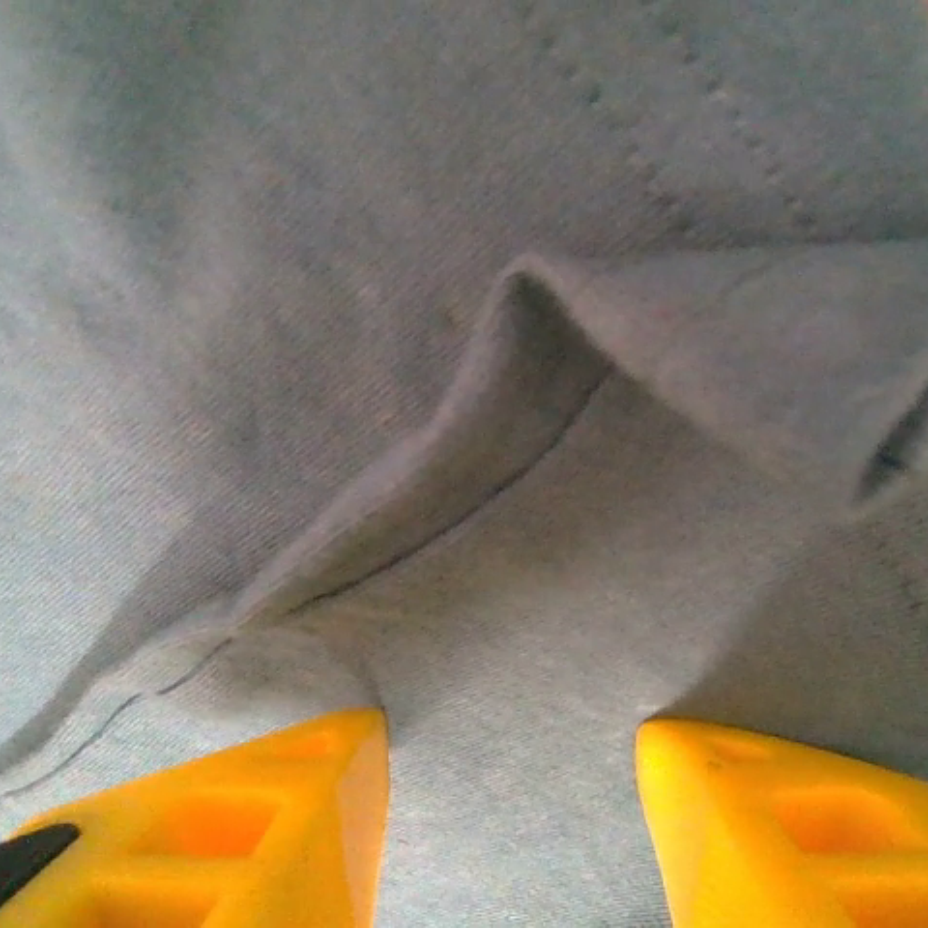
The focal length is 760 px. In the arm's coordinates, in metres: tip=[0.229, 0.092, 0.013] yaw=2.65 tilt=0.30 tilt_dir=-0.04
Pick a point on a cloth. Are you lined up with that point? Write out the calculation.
Cloth: at (519, 376)
Going straight down, the gripper lands at: (524, 738)
Offset right in the image ≈ 0.000 m
Offset up in the image ≈ 0.051 m
Image right, in the arm's axes = (cos(yaw), sin(yaw)) = (cos(2.65), sin(2.65)) = (-0.882, 0.472)
Image up, in the arm's axes = (-sin(yaw), cos(yaw)) = (-0.472, -0.882)
Move = offset right × image right + offset up × image up = 0.000 × (-0.882, 0.472) + 0.051 × (-0.472, -0.882) = (-0.024, -0.045) m
Goal = tip + move = (0.229, 0.092) + (-0.024, -0.045) = (0.205, 0.047) m
Distance to move = √((-0.024)² + (-0.045)²) = 0.051 m
Lined up (within 0.02 m)? 0.051 ≥ 0.02, so no
